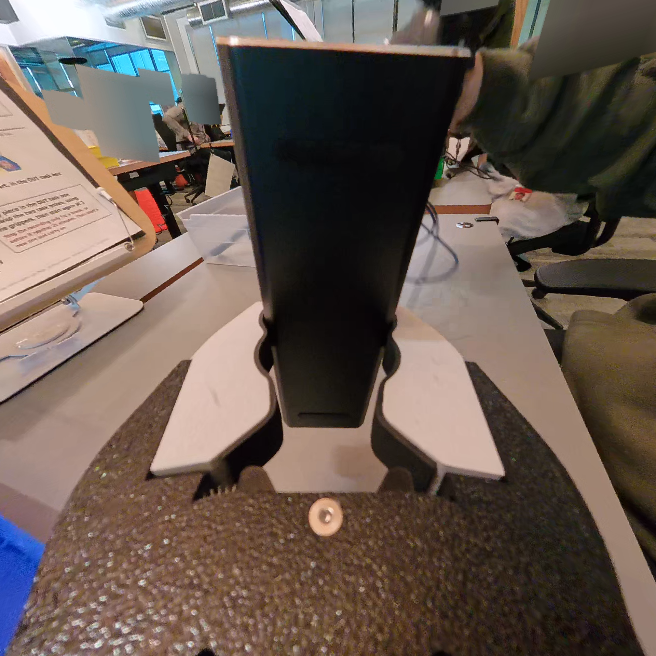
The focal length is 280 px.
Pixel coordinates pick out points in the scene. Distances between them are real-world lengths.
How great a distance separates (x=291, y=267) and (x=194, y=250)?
645 mm

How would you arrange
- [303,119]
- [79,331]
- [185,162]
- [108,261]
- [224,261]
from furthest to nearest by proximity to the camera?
[185,162] → [224,261] → [79,331] → [108,261] → [303,119]

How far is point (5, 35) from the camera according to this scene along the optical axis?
14.821 ft

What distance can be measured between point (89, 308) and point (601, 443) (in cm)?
67.4

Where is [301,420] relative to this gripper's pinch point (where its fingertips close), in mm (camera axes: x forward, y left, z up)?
(3, 13, -60)

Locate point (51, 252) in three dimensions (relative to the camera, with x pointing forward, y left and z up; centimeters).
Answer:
(31.5, 31.7, 8.6)

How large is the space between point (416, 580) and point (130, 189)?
2.288 metres

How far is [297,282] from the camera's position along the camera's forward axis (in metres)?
0.092

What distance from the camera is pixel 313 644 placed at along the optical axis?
1.44 inches

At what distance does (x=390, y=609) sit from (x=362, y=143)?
0.086 meters

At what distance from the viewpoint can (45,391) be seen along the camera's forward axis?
1.052 ft

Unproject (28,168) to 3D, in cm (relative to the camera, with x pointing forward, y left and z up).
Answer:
(32.4, 35.3, 18.8)

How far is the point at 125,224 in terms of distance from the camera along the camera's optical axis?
0.391 m

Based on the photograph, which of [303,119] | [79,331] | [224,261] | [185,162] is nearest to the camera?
[303,119]

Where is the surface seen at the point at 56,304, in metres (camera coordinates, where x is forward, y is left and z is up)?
(0.481, 0.475, 0.042)

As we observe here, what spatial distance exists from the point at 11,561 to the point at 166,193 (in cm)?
571.6

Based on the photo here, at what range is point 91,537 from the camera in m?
0.049

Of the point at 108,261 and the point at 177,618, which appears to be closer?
the point at 177,618

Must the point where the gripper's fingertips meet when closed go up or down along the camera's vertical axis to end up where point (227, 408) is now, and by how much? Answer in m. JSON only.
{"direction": "down", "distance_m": 0.032}

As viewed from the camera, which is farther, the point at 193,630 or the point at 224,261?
the point at 224,261

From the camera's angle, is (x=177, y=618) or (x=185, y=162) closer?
(x=177, y=618)

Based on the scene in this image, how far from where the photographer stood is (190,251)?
2.062 ft

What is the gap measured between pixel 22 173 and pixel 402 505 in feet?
1.644

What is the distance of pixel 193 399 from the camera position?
7.6 cm

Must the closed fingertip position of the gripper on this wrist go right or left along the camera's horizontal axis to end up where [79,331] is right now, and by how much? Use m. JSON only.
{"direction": "left", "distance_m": 0.367}

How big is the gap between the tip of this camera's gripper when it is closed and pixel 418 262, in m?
0.389

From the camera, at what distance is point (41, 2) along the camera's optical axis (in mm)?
4477
